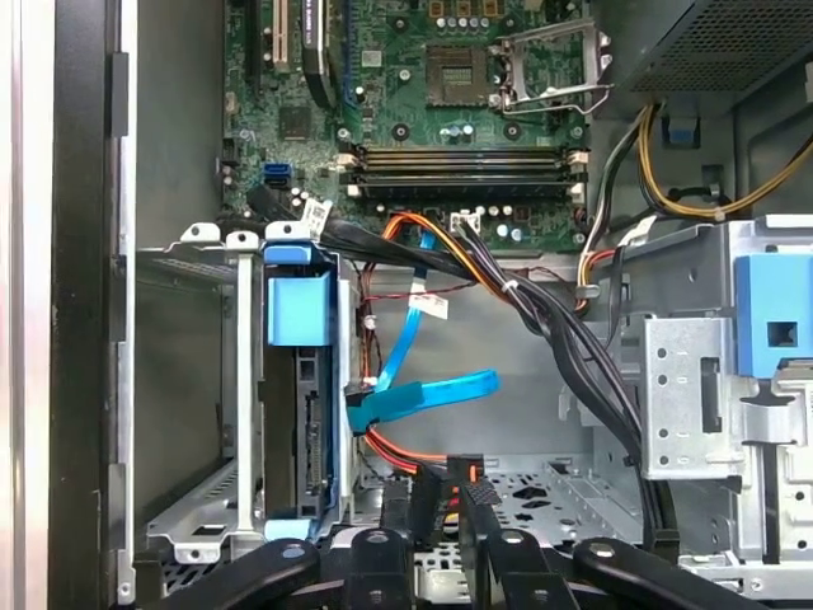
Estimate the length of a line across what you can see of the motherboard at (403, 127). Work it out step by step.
Actual size ≈ 24.2 cm
Edges: (225, 127), (586, 127)
Size in the image = 586 - 225 = 361 px
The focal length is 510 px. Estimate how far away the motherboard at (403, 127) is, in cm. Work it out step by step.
Distance = focal length · actual size / size in the image = 510 · 24.2 / 361 = 34.2 cm
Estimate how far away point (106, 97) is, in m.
0.181
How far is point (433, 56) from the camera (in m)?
0.338
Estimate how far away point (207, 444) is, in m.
0.305
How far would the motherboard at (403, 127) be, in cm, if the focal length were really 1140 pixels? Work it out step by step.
Distance = focal length · actual size / size in the image = 1140 · 24.2 / 361 = 76.4 cm
